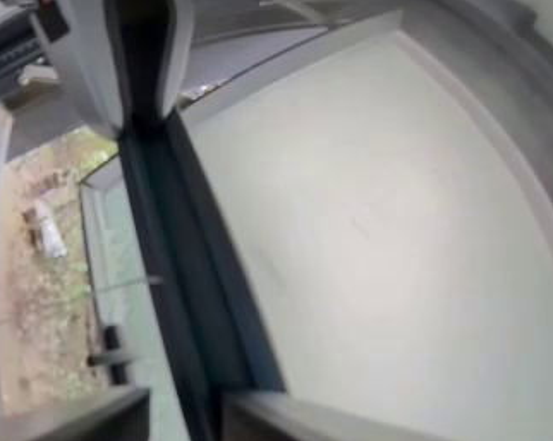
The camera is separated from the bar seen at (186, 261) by 113mm.
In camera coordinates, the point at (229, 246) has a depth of 119mm.
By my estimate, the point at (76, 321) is 1279mm from the camera.
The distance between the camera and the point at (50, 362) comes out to 997mm.
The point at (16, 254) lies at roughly 1114mm from the camera.
